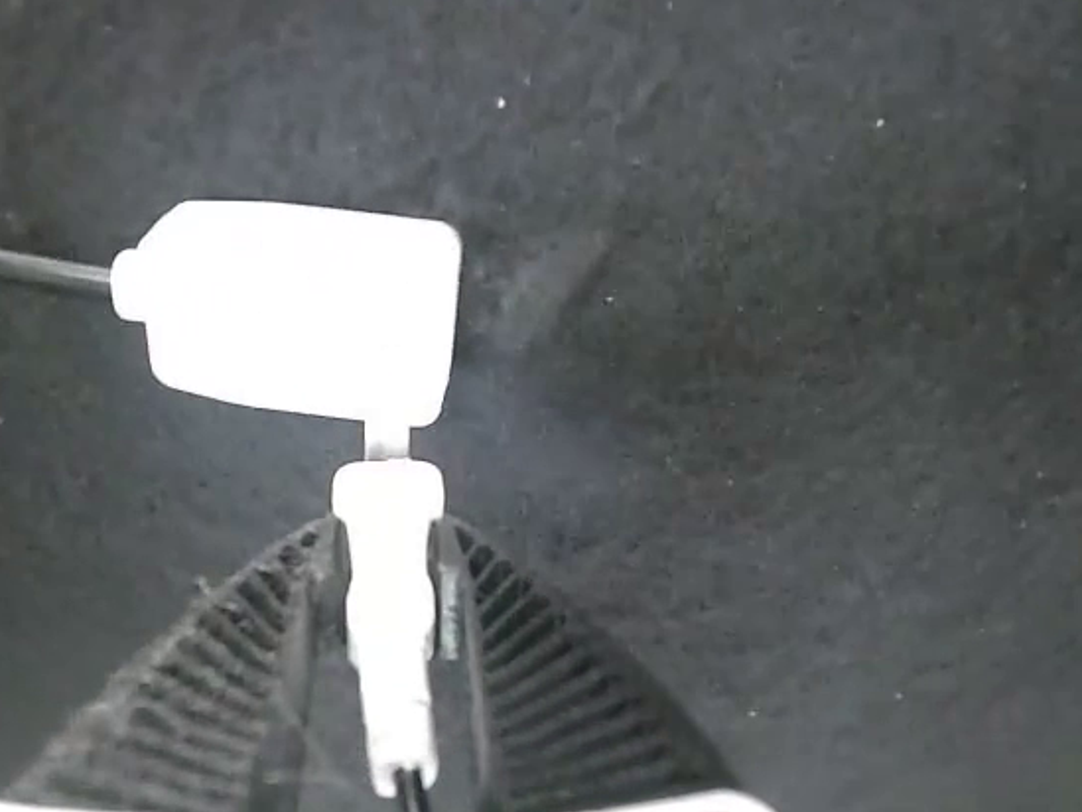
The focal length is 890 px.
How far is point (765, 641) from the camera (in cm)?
19.3
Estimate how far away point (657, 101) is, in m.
0.14
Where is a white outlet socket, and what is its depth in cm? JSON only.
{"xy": [296, 330], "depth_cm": 14.0}
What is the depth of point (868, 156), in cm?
14.2
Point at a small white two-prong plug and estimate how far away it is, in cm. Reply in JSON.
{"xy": [387, 606], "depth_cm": 12.4}
